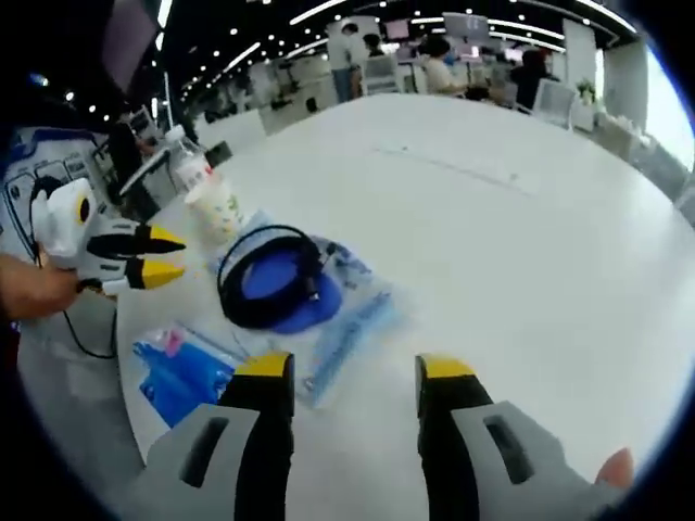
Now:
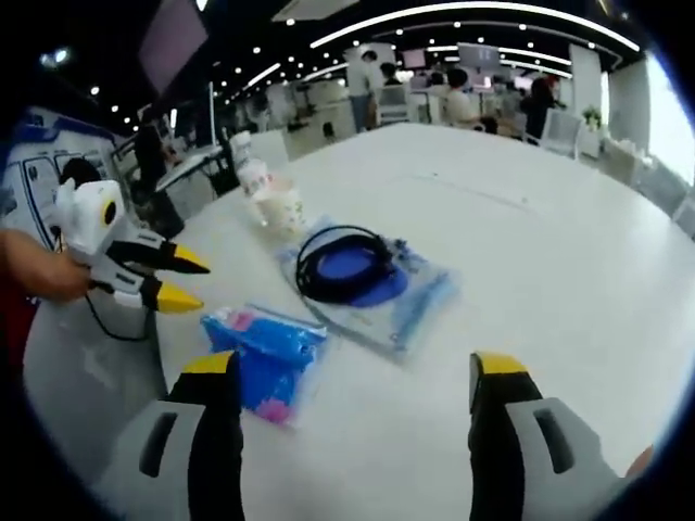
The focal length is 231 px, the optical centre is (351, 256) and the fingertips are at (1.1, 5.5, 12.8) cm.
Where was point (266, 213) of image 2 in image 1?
[197, 215]
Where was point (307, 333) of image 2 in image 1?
[223, 366]
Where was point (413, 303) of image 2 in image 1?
[341, 333]
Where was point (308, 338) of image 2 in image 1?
[223, 372]
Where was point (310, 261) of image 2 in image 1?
[234, 272]
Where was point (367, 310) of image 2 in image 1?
[288, 340]
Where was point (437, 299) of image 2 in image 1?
[370, 331]
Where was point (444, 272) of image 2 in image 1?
[387, 291]
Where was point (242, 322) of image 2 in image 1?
[173, 345]
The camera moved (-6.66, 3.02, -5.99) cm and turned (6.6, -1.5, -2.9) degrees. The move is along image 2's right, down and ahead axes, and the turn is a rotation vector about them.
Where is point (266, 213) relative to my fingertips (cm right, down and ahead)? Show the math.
Same point in image 1: (197, 215)
Lens distortion: too large to triangulate
Depth: about 32.2 cm
Right of the camera: about -12.6 cm
Down from the camera: about -6.4 cm
Offset = (right, down, depth) - fingertips = (-12.6, -6.4, 32.2) - (1.1, 5.5, 12.8) = (-13.7, -11.9, 19.4) cm
Between the fingers? no
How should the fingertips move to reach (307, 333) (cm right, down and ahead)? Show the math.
Same point in image 1: (223, 366)
Lens distortion: too large to triangulate
Depth: about 20.7 cm
Right of the camera: about -4.1 cm
Down from the camera: about 7.3 cm
Offset = (right, down, depth) - fingertips = (-4.1, 7.3, 20.7) - (1.1, 5.5, 12.8) = (-5.2, 1.8, 7.9) cm
Between the fingers? no
